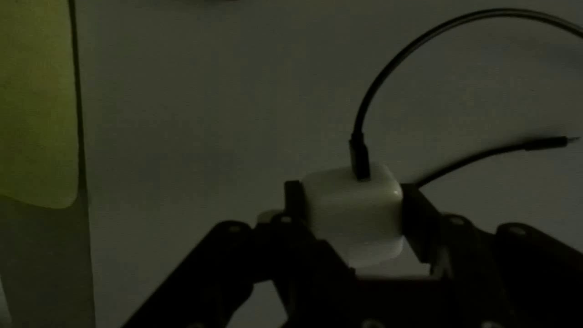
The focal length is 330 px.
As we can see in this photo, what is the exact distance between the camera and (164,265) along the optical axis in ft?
1.097

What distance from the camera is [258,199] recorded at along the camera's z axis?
0.273 meters

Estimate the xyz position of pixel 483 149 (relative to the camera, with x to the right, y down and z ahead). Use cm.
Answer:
(12.2, -1.0, 21.5)

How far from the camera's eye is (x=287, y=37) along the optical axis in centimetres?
20.9

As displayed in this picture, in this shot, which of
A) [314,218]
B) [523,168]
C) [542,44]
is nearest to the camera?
[314,218]

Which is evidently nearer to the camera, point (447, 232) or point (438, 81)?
point (447, 232)

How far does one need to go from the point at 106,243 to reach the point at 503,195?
1.157ft

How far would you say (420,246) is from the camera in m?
0.140

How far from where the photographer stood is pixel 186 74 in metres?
0.236

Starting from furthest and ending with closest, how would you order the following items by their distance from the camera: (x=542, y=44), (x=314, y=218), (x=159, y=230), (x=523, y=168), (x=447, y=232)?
(x=159, y=230) → (x=523, y=168) → (x=542, y=44) → (x=314, y=218) → (x=447, y=232)

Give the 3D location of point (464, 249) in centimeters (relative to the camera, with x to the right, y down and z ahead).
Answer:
(5.1, 2.5, 10.0)

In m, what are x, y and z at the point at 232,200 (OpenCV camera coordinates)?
(-0.050, 0.029, 0.279)

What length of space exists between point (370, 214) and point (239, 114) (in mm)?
131

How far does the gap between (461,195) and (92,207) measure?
320mm

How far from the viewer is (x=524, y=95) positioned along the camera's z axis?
0.640 feet

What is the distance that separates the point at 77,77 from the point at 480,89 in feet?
0.923

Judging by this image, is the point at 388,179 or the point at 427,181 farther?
the point at 427,181

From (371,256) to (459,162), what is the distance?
4.24 inches

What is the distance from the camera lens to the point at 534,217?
228mm

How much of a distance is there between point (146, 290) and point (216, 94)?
0.244 m

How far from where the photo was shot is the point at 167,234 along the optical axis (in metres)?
0.313

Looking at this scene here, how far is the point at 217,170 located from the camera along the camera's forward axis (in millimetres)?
268

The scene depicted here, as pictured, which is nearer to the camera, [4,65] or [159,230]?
[4,65]
